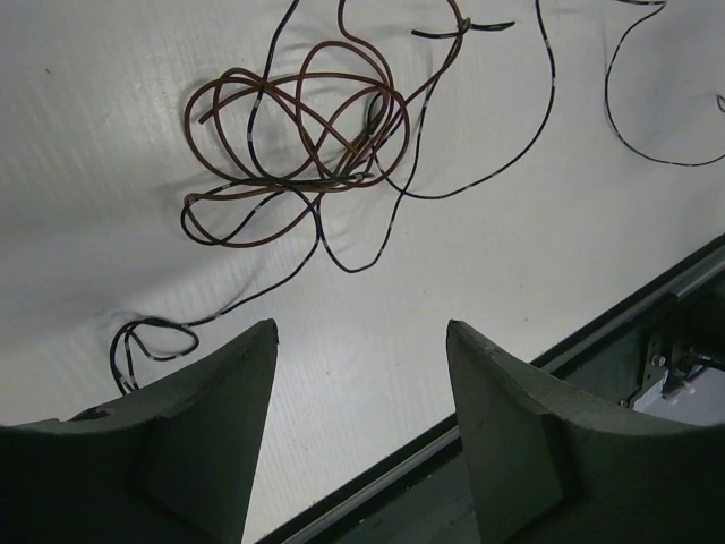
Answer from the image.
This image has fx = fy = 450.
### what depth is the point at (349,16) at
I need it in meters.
It's about 0.175 meters away.

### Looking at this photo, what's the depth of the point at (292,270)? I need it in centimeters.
The depth is 19.9 centimeters.

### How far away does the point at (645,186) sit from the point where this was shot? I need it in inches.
13.3 inches, roughly.

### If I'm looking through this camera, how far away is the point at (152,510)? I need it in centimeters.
Around 6.7 centimeters.

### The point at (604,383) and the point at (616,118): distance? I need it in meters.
Somewhere around 0.236 meters.

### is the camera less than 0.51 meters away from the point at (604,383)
yes

